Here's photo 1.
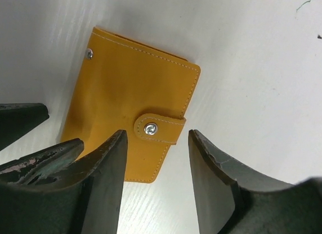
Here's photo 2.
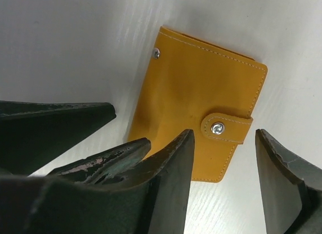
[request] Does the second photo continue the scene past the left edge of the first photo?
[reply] yes
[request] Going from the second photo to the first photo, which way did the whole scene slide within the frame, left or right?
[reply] left
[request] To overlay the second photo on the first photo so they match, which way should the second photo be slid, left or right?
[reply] left
